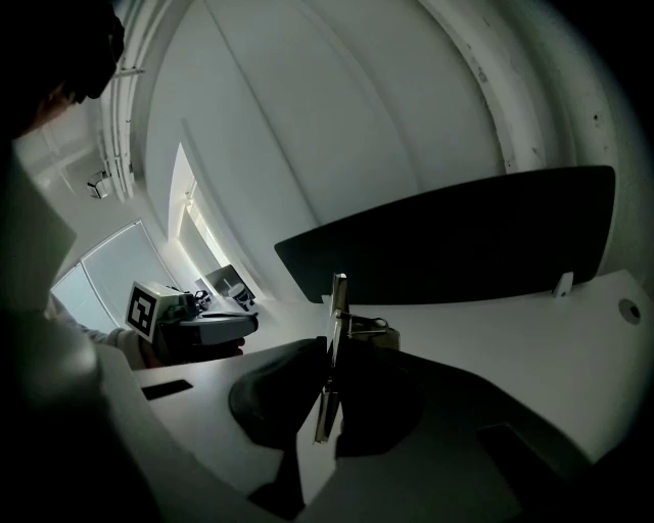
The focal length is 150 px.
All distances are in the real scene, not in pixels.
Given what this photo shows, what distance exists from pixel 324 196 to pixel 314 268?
0.670 ft

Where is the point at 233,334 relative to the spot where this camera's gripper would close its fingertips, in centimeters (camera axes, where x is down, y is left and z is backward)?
(5.3, 12.5, -7.5)

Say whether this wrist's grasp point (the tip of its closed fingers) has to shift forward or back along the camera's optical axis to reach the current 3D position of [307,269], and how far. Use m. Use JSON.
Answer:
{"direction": "forward", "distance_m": 0.315}

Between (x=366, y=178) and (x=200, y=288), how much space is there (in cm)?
203.3

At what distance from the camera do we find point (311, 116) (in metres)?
0.31

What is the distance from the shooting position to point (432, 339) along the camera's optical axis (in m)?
0.25

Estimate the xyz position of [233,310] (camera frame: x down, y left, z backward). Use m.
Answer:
(0.314, 0.579, -0.824)

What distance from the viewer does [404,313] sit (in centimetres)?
33.5

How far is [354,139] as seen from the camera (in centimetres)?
31.0

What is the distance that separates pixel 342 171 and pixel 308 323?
0.45m

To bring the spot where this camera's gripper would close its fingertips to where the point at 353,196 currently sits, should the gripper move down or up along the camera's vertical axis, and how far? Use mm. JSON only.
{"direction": "up", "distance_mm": 215}

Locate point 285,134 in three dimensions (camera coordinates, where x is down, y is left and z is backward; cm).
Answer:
(-35.0, 12.3, -36.0)

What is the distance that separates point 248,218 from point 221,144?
32.3cm

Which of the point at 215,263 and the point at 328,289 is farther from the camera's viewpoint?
the point at 215,263

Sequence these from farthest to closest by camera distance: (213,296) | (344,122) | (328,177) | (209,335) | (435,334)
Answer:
1. (213,296)
2. (328,177)
3. (344,122)
4. (435,334)
5. (209,335)

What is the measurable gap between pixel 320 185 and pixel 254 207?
0.962ft

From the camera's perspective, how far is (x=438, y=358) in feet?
0.70

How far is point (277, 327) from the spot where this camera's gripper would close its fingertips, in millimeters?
480

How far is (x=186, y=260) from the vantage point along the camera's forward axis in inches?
74.28

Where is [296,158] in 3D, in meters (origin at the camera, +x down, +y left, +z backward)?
(-0.282, 0.092, -0.391)

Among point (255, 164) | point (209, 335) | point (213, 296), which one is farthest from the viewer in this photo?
point (213, 296)

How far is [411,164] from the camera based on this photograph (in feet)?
0.95

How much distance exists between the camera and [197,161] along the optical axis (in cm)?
54.0

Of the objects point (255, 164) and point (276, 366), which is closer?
point (276, 366)

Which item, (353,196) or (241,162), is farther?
(241,162)

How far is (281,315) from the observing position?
565 mm

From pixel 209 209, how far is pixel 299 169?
21.94 inches
